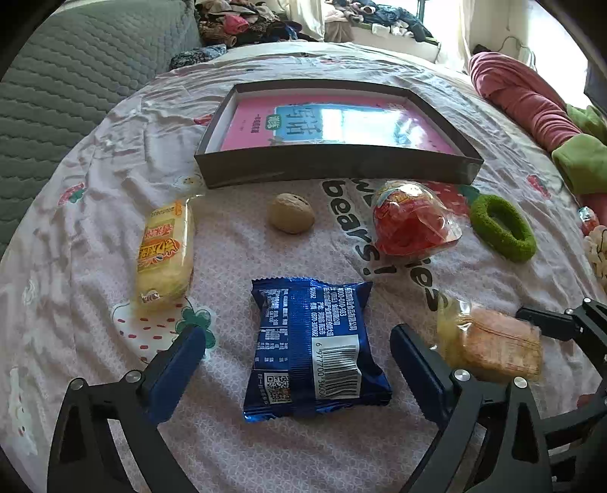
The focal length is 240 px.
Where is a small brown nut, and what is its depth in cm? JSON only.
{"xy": [289, 212], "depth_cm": 16.5}
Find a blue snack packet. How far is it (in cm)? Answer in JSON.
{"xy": [313, 363], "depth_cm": 9.8}
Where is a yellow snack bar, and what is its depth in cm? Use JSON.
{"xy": [165, 259], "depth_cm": 12.9}
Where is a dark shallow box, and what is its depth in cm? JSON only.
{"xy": [275, 161], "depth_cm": 19.3}
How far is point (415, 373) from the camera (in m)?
0.08
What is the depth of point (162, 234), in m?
0.14
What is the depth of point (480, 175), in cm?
22.1
